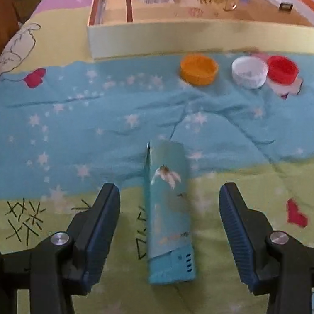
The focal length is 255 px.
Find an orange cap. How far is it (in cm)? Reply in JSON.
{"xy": [199, 68], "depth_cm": 20.5}
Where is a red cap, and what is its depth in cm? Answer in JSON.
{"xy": [282, 70], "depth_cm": 21.7}
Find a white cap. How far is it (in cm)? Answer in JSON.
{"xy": [250, 72], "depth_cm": 20.4}
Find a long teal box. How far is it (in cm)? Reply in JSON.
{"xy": [170, 212], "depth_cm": 11.9}
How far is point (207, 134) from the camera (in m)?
0.17
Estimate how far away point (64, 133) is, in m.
0.16
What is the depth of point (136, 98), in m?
0.18
